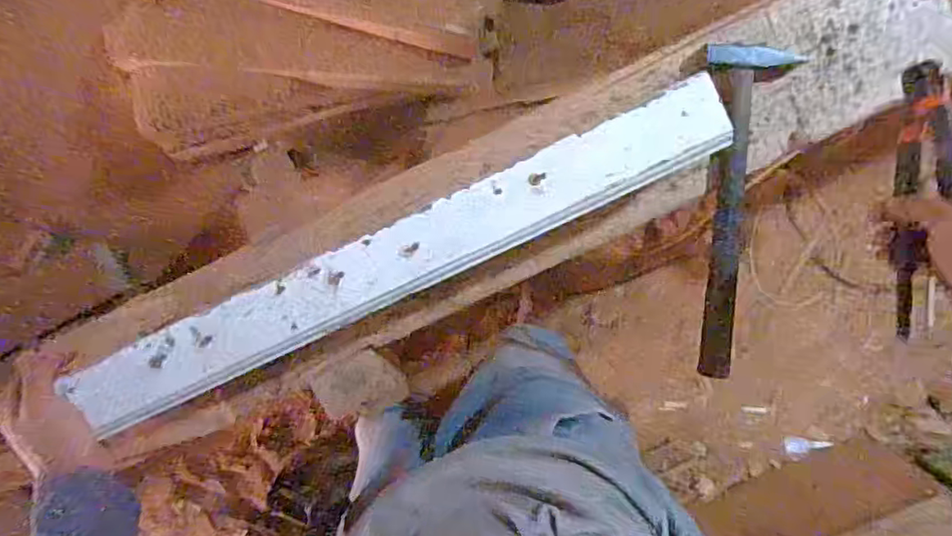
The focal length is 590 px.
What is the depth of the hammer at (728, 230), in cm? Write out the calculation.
Opposite edges: (779, 49), (699, 372)
True size across the line of sight ≈ 30.8 cm
Size in the image = √((779 - 699)² + (372 - 49)²) = 333 px
Distance = focal length · true size / size in the image = 590 · 30.8 / 333 = 54.6 cm
